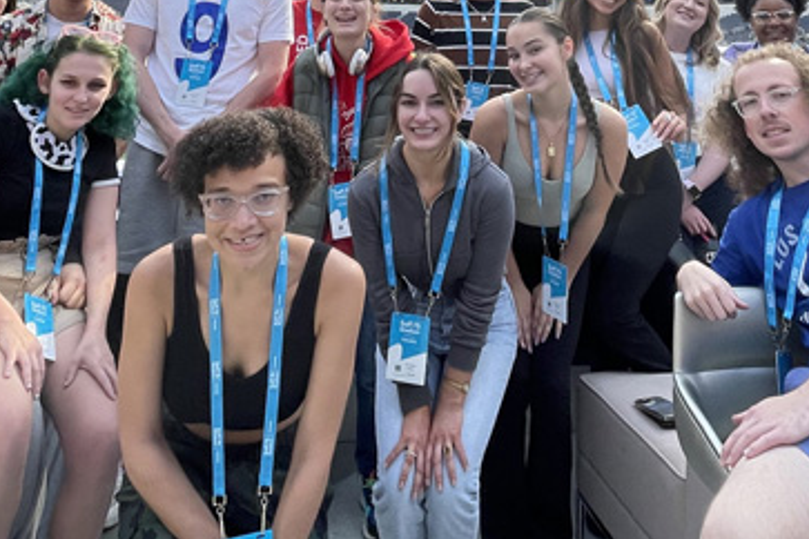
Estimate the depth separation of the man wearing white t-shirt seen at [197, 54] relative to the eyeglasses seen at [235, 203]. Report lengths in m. 0.96
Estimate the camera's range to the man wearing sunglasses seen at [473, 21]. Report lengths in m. 2.64
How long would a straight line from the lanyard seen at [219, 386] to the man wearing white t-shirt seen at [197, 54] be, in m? 1.24
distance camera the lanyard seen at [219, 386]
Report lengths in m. 1.40
